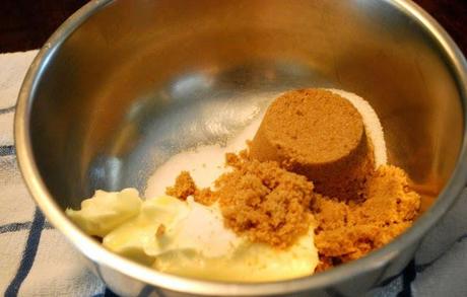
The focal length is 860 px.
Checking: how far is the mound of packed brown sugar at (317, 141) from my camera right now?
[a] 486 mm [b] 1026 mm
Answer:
[a]
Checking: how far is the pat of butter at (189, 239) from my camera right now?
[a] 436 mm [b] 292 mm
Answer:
[a]
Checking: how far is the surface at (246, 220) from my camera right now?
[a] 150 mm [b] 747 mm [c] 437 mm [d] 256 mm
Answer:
[c]
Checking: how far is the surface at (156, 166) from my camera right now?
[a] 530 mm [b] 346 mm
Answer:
[a]
